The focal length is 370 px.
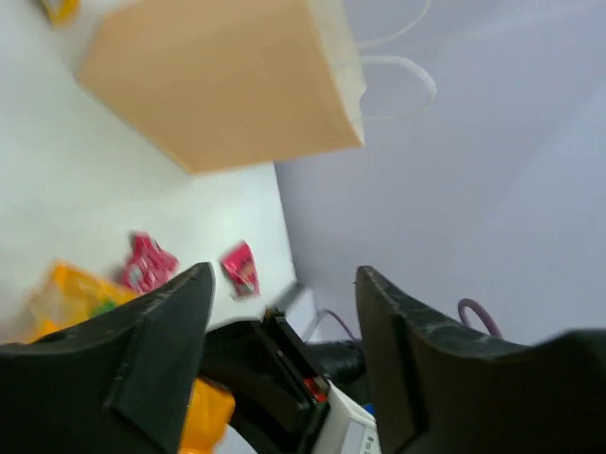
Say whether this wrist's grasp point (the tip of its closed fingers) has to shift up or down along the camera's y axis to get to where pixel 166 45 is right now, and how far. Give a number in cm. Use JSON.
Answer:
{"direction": "up", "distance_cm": 19.7}

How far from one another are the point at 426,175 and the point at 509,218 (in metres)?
0.19

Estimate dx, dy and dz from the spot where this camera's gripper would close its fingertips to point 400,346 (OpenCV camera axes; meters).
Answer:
(0.030, 0.011, -0.062)

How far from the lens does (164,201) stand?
51.6cm

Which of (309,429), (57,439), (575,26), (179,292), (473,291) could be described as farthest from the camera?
(473,291)

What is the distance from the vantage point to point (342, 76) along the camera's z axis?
0.39m

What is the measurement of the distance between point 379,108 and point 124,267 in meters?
0.60

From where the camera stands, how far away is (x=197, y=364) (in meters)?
0.13

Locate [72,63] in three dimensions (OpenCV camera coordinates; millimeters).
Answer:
(-246, -184, 405)

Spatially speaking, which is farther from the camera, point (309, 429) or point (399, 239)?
point (399, 239)

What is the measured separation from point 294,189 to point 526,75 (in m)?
0.52

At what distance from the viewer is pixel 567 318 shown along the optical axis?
0.77 m

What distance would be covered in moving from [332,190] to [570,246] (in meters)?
0.49

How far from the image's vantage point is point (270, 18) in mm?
320

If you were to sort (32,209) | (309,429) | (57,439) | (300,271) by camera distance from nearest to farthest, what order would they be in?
(57,439)
(309,429)
(32,209)
(300,271)

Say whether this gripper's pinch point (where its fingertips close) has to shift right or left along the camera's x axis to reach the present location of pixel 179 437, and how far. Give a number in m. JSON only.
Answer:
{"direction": "left", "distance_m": 0.030}

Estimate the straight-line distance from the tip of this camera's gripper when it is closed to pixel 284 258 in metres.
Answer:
0.70

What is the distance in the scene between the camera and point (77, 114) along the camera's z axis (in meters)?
0.40

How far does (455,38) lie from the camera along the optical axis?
70.6 centimetres

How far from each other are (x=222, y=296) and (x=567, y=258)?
67.8 centimetres

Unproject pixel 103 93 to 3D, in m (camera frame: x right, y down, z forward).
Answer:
(-0.221, -0.159, 0.424)

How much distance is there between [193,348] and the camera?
0.416 feet

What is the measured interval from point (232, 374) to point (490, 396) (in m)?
0.23

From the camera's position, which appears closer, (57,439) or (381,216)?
(57,439)

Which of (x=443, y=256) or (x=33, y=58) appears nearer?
(x=33, y=58)

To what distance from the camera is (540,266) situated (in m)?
0.76

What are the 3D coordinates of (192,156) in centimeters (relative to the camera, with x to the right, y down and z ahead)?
(-14.8, -10.6, 53.1)
